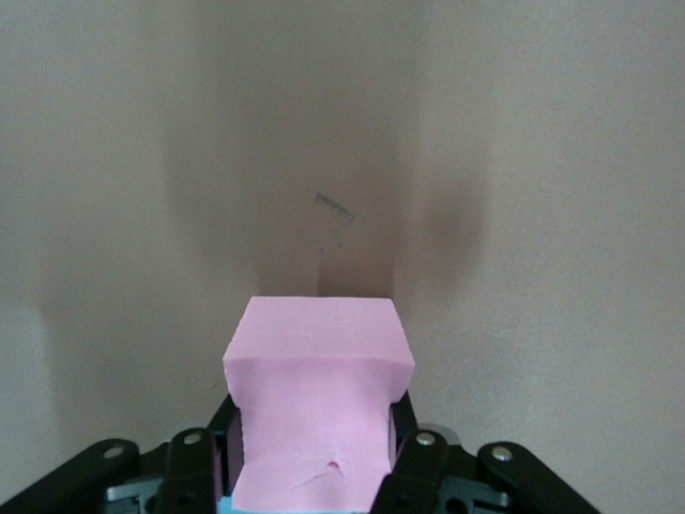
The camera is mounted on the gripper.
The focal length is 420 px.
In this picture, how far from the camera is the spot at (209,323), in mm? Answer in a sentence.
From the lens, the spot at (209,323) is about 217 millimeters away.

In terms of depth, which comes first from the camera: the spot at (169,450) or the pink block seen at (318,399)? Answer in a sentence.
Looking at the spot at (169,450) and the pink block seen at (318,399), what sits nearer the lens is the spot at (169,450).

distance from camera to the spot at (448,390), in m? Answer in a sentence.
Relative to the camera, the spot at (448,390) sits at a depth of 0.197 meters.

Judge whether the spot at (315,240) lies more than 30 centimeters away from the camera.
No.

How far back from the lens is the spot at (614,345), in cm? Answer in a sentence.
The spot at (614,345) sits 17.6 centimeters from the camera.

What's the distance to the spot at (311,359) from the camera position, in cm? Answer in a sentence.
The depth of the spot at (311,359) is 13.3 centimeters.

